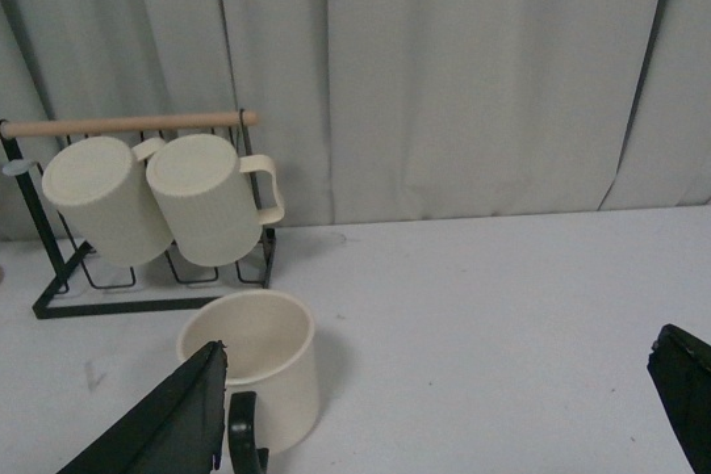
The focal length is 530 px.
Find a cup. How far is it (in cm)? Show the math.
Position in the image: (264, 328)
Edges: (225, 295), (296, 443)
Size in pixels = sqrt((296 - 225)^2 + (443 - 295)^2) = 164 px
Actual size ≈ 12.0 cm
Distance from the camera = focal length * actual size / size in pixels = 530 * 12.0 / 164 = 38.8 cm
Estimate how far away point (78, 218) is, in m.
0.424
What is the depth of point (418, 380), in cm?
43.5
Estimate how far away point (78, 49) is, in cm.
49.3
